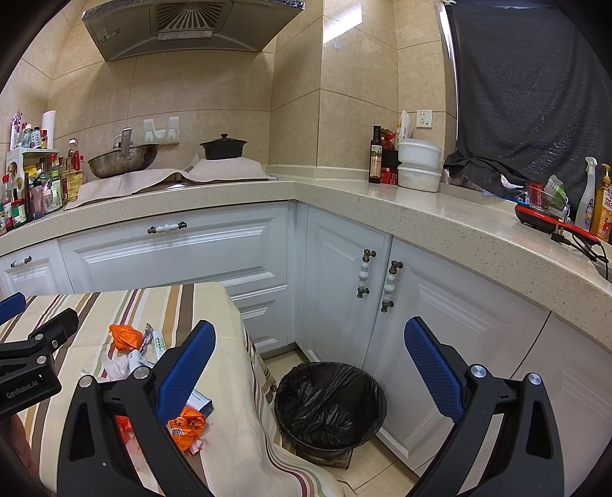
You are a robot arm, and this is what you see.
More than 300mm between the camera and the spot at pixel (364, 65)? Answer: Yes
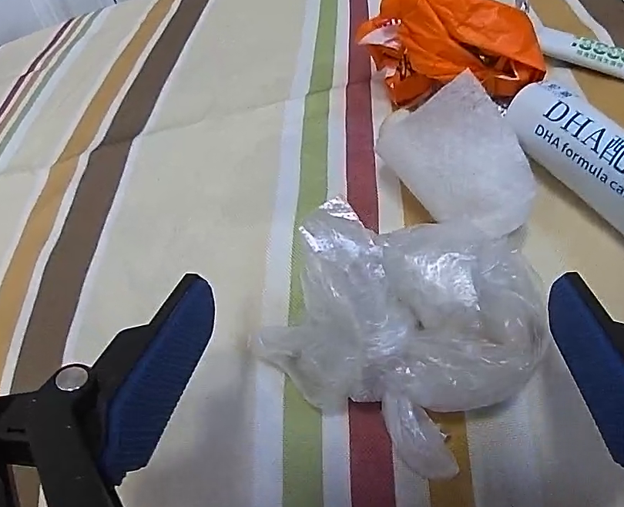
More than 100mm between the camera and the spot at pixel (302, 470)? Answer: Yes
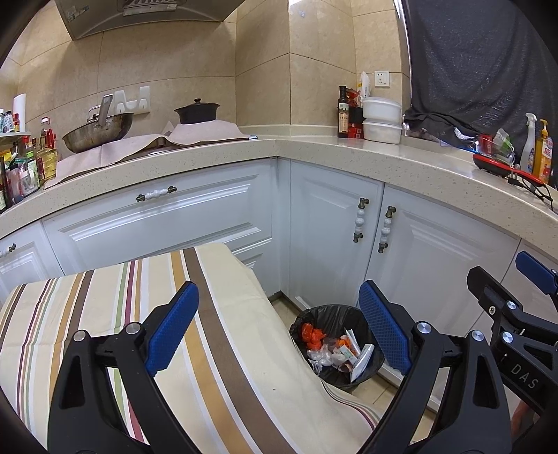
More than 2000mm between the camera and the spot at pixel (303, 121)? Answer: No
